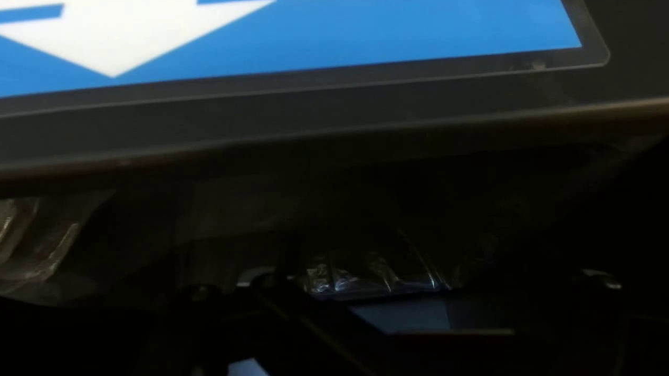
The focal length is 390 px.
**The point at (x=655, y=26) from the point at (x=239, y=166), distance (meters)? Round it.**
0.13

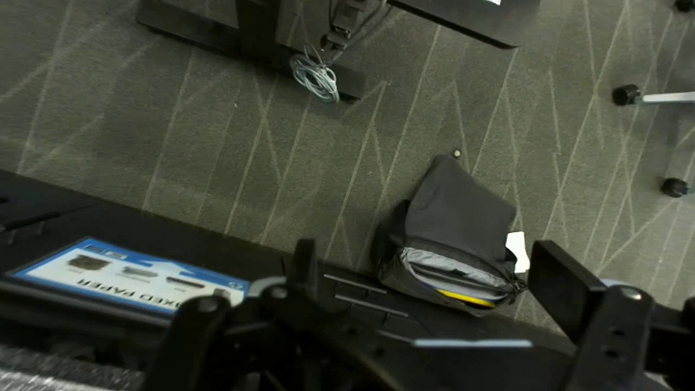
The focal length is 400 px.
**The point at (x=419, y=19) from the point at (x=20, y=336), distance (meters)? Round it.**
1.18

